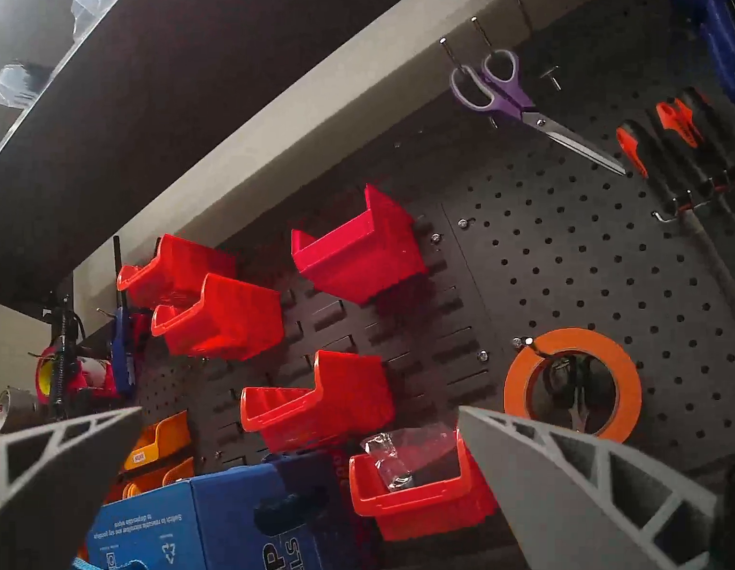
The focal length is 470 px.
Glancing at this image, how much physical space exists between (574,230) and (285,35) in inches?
19.16

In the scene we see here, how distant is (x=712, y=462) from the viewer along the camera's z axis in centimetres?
38.9

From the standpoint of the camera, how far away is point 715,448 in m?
0.39

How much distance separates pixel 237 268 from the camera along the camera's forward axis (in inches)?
29.03

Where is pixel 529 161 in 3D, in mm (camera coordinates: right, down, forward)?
(185, -139, 540)

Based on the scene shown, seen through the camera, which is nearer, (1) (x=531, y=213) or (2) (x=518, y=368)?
(2) (x=518, y=368)

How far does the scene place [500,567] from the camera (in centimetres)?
45.4

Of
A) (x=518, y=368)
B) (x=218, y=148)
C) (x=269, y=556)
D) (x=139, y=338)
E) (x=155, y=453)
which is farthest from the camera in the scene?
(x=218, y=148)

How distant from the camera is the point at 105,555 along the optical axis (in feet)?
1.28

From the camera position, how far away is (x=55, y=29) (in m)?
1.46

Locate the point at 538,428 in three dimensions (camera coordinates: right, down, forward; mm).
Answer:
(33, 27, 90)

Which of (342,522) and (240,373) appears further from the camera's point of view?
(240,373)

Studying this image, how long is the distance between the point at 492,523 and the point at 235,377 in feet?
1.33

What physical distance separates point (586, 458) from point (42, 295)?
1258 millimetres

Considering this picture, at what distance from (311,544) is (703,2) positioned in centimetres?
62.2

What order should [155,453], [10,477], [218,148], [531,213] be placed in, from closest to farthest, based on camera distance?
[10,477] → [531,213] → [155,453] → [218,148]

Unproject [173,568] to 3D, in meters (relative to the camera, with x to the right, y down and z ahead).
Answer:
(-0.154, 0.234, 0.347)

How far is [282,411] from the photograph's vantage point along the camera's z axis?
0.43 metres

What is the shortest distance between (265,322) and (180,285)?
0.13 meters

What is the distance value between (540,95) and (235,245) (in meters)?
0.49

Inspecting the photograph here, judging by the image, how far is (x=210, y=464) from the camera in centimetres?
67.2

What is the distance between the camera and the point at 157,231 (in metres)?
1.07

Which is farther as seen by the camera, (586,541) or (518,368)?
(518,368)
